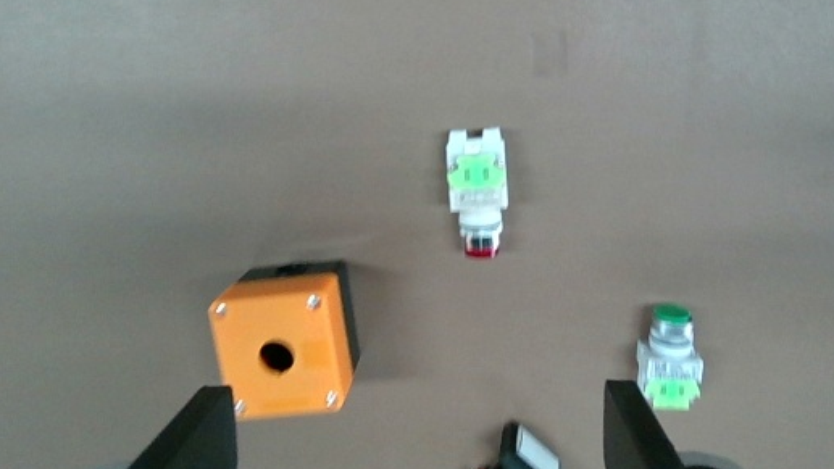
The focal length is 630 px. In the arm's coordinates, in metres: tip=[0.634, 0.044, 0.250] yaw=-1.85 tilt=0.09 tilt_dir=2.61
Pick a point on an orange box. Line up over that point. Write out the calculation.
Orange box: at (284, 332)
Spot straight below the gripper: (455, 193)
Gap right in the image: about -0.102 m
Gap up in the image: about -0.075 m
Image right, in the arm's axes = (cos(yaw), sin(yaw)) = (cos(-1.85), sin(-1.85)) = (-0.276, -0.961)
Image up, in the arm's axes = (-sin(yaw), cos(yaw)) = (0.961, -0.276)
Move = gap right * image right + gap up * image up = -0.102 * (-0.276, -0.961) + (-0.075) * (0.961, -0.276) = (-0.044, 0.119) m
New position = tip + move = (0.634, 0.044) + (-0.044, 0.119) = (0.590, 0.163) m
Length of the move = sqrt((-0.044)^2 + 0.119^2) = 0.127 m
Lined up to begin with (within 0.02 m)? 0.127 >= 0.02, so no
